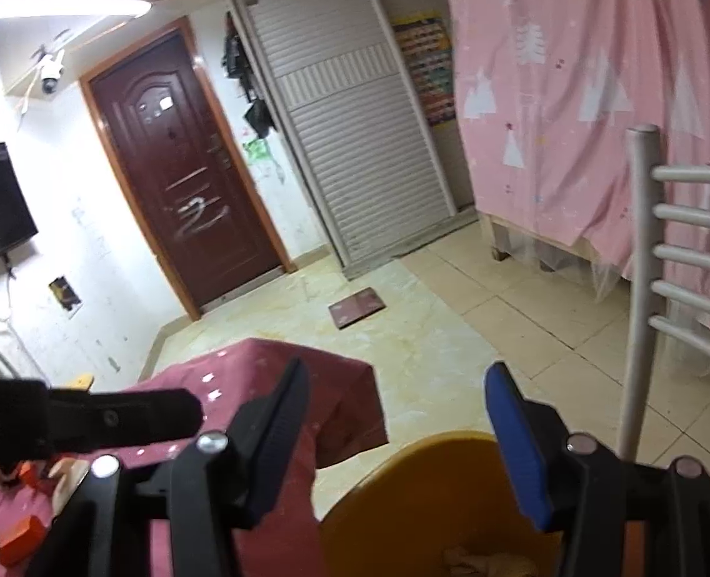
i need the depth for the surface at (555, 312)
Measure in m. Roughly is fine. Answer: 1.31
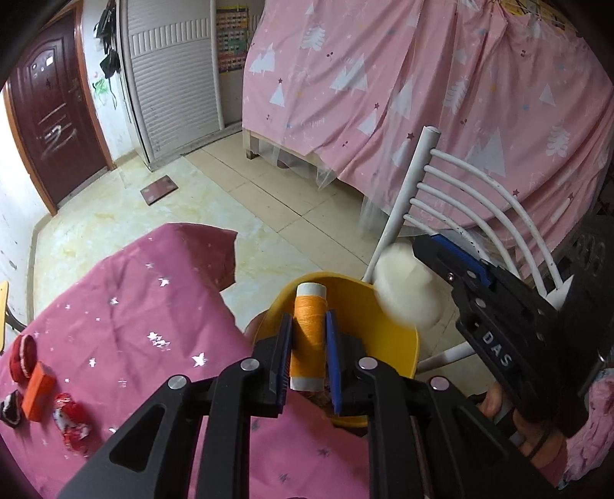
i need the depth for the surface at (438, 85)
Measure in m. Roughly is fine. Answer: 0.65
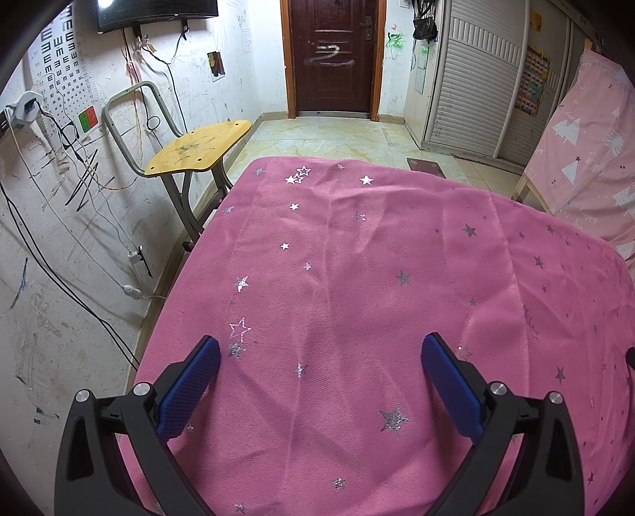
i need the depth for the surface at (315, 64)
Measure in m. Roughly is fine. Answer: 1.66
